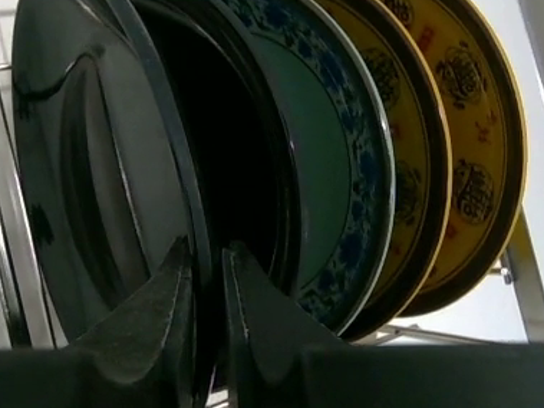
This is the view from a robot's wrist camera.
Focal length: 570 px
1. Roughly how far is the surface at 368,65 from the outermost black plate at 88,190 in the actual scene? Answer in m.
roughly 0.108 m
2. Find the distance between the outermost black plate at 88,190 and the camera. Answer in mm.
It's 199 mm away.
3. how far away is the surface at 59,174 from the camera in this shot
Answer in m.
That's 0.208 m.
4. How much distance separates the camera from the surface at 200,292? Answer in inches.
It's about 4.8 in away.
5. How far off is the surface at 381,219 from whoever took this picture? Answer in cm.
It's roughly 17.7 cm from the lens.
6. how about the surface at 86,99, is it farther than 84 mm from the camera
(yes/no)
yes
